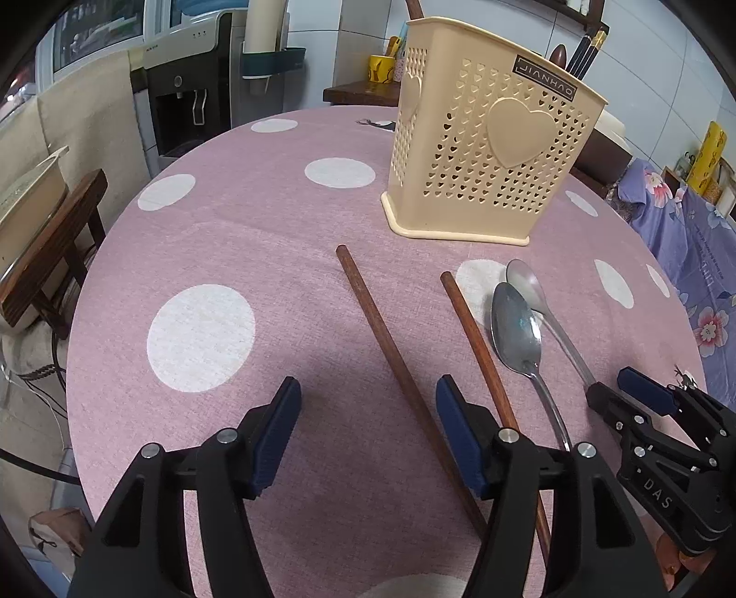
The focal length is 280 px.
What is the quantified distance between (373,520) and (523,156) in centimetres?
22.3

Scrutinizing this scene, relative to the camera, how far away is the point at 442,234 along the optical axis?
20.3 cm

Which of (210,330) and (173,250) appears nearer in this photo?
(210,330)

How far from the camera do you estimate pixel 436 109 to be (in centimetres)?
12.5

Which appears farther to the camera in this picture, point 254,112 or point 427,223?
point 254,112

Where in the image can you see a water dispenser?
(189, 92)

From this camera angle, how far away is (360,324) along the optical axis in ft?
0.501

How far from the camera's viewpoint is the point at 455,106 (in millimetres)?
123

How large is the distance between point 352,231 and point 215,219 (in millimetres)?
111

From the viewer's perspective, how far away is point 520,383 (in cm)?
14.1

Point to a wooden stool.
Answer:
(55, 249)

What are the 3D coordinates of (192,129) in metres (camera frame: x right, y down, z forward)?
(-0.491, -0.501, 0.553)

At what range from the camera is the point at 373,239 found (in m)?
0.196

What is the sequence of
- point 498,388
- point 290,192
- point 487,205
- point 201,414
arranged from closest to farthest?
1. point 201,414
2. point 498,388
3. point 487,205
4. point 290,192

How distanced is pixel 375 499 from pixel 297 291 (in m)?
0.118

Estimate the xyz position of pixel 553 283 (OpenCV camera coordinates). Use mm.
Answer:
(153, -21, 198)

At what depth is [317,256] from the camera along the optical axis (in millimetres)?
180

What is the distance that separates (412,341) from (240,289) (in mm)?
105

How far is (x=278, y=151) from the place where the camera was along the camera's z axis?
27.7 centimetres

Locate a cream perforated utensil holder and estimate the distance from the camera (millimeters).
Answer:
[488, 152], 148 millimeters
